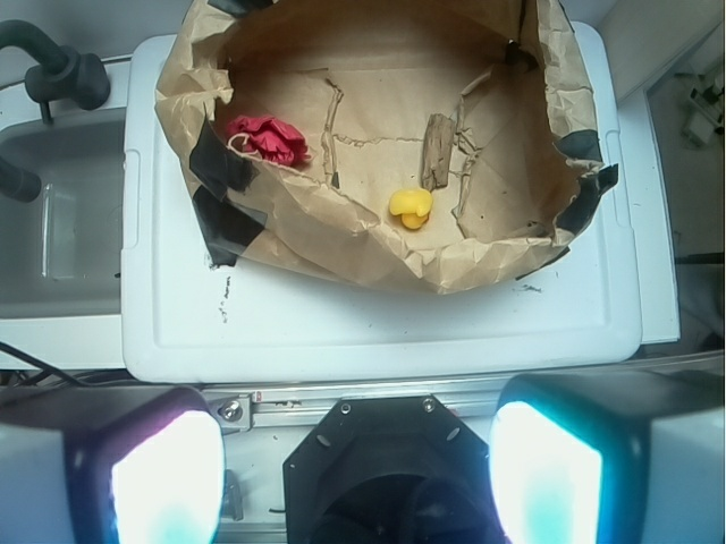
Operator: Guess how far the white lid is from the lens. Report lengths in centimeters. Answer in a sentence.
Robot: Relative to the camera, the white lid sits at a depth of 29.6 cm.
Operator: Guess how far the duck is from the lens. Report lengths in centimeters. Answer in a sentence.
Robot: Relative to the camera, the duck sits at a depth of 28.2 cm.
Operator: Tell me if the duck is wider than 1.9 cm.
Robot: Yes.
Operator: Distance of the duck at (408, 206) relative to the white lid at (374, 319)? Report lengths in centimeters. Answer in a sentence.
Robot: In the real scene, the white lid and the duck are separated by 9.1 cm, point to point.
